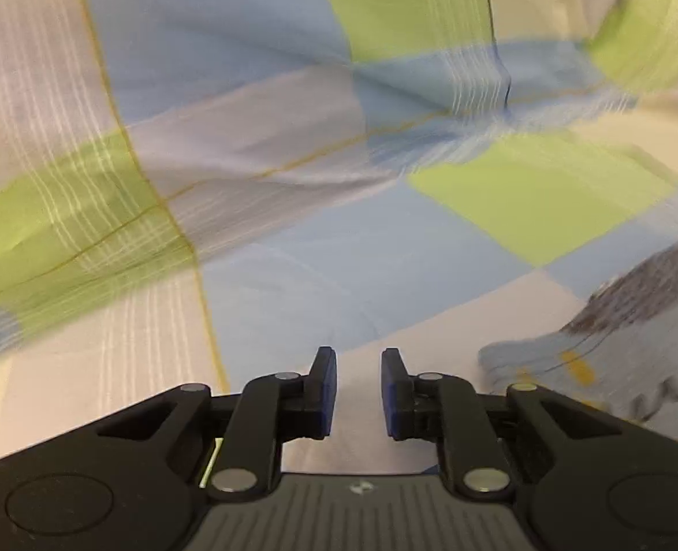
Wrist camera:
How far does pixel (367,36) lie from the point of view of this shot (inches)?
11.2 inches

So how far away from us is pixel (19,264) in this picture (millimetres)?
233 millimetres

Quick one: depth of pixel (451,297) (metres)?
0.207 metres

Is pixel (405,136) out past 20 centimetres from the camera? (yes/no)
Yes

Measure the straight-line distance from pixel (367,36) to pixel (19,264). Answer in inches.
11.6 inches

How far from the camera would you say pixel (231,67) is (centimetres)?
24.8 centimetres

